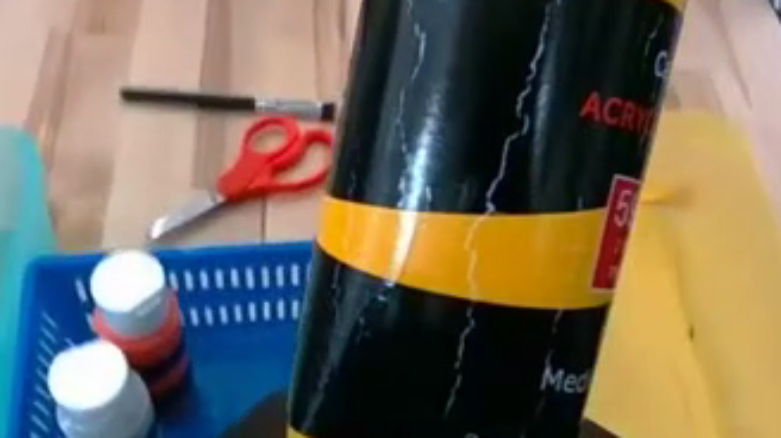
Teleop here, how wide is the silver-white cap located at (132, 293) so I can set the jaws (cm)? 2.8 cm
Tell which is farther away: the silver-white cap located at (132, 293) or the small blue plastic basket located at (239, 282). the small blue plastic basket
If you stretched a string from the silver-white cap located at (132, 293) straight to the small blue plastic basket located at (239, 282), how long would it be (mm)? 86 mm
